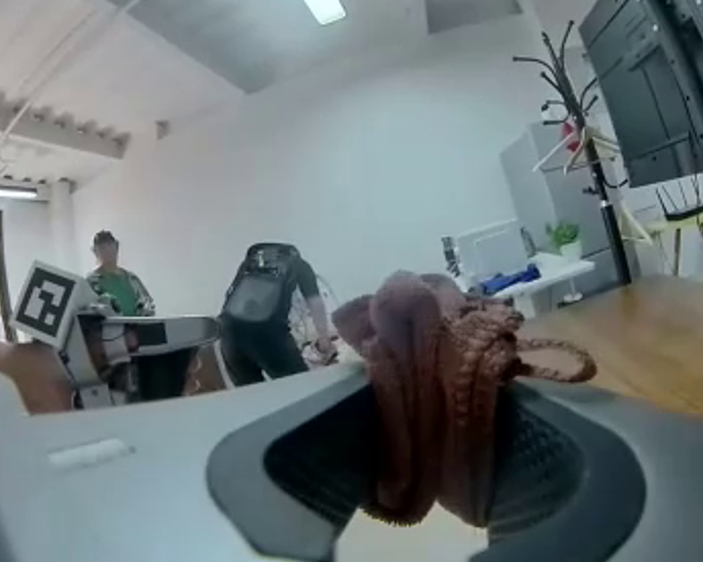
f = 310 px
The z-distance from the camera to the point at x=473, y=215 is 2.128 metres.
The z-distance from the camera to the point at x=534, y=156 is 1.422 metres.
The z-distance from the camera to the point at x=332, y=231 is 2.514 metres.
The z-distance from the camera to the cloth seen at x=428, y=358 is 0.092 metres.
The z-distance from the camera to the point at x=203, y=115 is 2.820 metres.
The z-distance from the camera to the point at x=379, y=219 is 2.375 metres.
